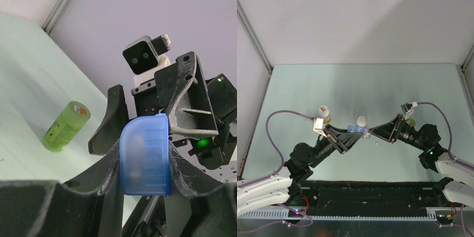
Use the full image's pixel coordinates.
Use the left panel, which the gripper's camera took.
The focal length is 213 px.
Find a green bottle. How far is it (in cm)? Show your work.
Pixel: (66, 126)
Opposite edges: (47, 149), (84, 104)
Span in the image = √((84 − 47)² + (149 − 104)²) = 58 px
Real span ≈ 11.7 cm
Depth = focal length × real span / span in the image = 213 × 11.7 / 58 = 43.0 cm
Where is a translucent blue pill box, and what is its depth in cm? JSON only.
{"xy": [145, 155], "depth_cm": 10.1}
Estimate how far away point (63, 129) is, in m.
0.407
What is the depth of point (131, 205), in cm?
49.3
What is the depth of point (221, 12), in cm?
66.8
